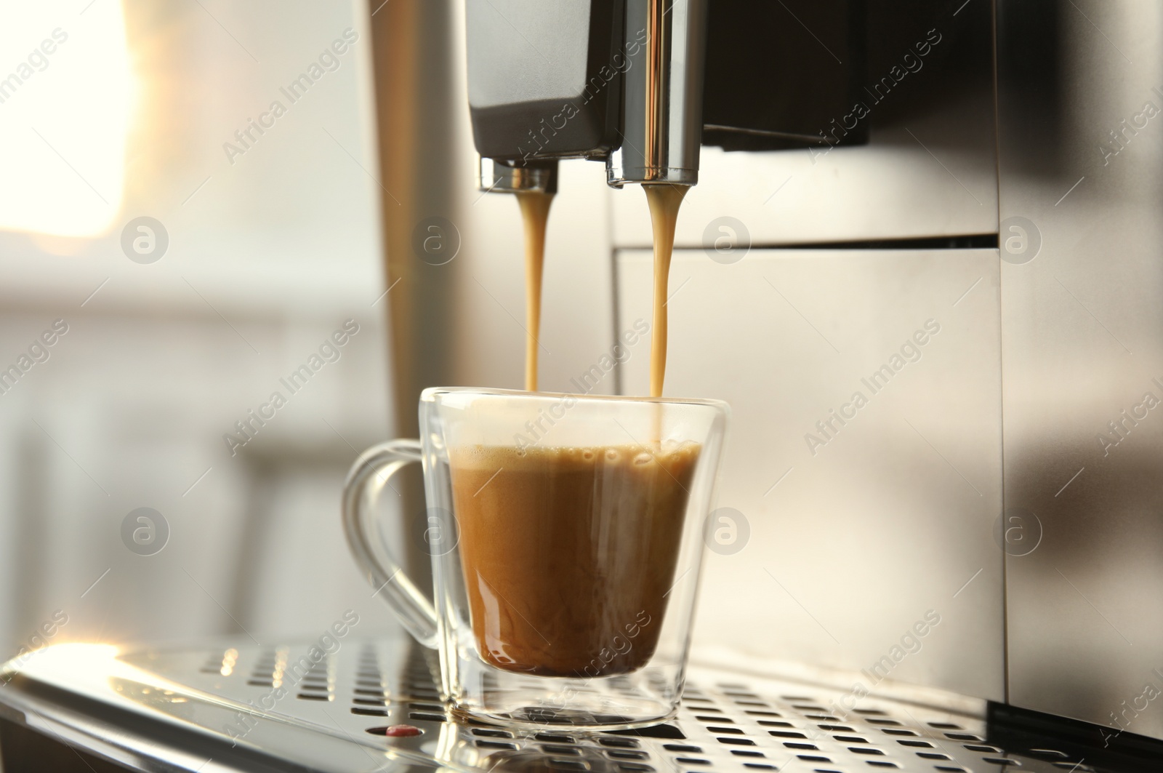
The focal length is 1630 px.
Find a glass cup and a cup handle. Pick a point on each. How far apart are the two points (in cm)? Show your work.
Glass cup: at (549, 548), depth: about 33.4 cm
Cup handle: at (373, 538), depth: about 38.0 cm
Gap across the image: about 4.2 cm
Depth gap = 38.0 - 33.4 = 4.6 cm
Distance = sqrt(gap across the image^2 + depth gap^2) = sqrt(4.2^2 + 4.6^2) = 6.2 cm
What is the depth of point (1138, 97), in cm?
32.4
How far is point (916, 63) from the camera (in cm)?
35.6
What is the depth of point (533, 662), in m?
0.339
